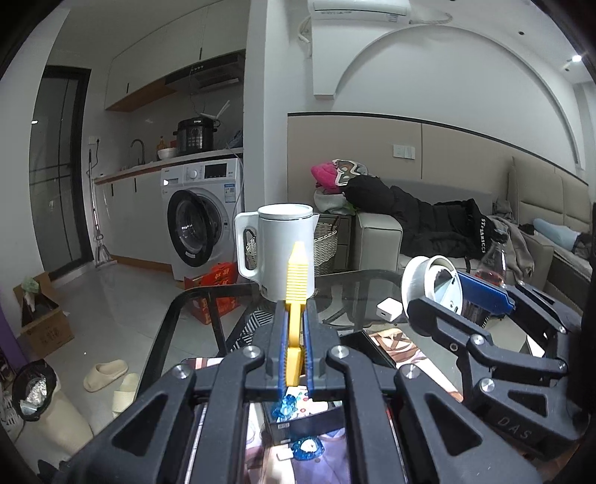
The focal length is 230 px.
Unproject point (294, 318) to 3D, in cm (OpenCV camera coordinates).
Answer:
(-0.1, 3.4, 10.7)

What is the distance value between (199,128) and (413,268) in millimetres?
1577

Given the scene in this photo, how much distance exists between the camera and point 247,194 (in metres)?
1.269

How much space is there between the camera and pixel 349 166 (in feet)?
4.769

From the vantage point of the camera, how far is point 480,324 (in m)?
0.300

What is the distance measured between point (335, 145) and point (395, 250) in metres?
1.003

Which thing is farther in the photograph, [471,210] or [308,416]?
[471,210]

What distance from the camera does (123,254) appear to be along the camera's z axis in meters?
1.790

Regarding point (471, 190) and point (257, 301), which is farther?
point (471, 190)

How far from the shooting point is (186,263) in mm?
1353

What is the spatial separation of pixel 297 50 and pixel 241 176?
127.4 cm

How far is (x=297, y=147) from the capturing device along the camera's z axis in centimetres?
162.9

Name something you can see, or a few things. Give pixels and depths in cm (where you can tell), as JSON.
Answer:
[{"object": "glass worktop", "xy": [358, 294]}, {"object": "yellow plastic clip-like tweezer", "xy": [297, 294], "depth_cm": 11.1}]

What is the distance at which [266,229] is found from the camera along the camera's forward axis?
20.32 inches

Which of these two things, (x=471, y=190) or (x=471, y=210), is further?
(x=471, y=190)

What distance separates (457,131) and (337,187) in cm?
115.6

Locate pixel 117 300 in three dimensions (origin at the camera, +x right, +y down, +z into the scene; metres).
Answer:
(-1.284, 0.378, 1.240)

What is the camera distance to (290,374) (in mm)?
94
